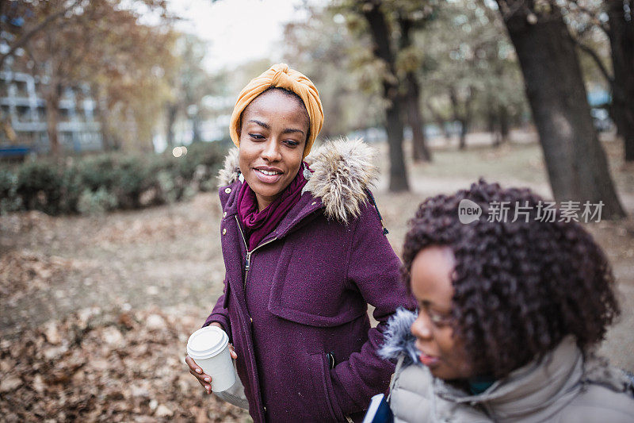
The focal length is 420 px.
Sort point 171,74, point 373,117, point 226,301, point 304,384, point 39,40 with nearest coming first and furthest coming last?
1. point 304,384
2. point 226,301
3. point 39,40
4. point 171,74
5. point 373,117

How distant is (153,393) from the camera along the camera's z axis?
10.9 ft

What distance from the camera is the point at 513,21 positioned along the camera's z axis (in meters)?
6.46

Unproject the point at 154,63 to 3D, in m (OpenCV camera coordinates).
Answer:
(-5.80, -5.30, 14.96)

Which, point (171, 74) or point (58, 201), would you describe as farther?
point (171, 74)

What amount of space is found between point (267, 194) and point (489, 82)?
2429cm

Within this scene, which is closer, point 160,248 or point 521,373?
point 521,373

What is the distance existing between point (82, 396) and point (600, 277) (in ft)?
11.6

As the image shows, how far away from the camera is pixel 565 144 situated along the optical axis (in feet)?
22.0

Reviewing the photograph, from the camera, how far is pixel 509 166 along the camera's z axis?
1744cm

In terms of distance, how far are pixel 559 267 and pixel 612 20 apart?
8433 mm

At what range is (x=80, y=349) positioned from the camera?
3787mm

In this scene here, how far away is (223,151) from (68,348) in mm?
10021

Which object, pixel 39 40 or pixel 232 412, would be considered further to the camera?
pixel 39 40

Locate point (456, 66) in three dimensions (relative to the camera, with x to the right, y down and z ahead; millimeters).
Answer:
(7133, -7438, 21453)

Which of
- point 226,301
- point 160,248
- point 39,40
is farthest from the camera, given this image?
point 39,40

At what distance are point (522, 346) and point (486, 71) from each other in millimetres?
25137

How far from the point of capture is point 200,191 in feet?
42.1

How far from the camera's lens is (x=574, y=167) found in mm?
6770

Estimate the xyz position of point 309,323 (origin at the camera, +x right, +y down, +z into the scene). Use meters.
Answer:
(-0.03, 0.43, 1.60)

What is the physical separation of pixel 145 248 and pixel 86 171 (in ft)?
15.3

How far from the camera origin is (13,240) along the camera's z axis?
795cm

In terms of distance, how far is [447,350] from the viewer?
1.02 m
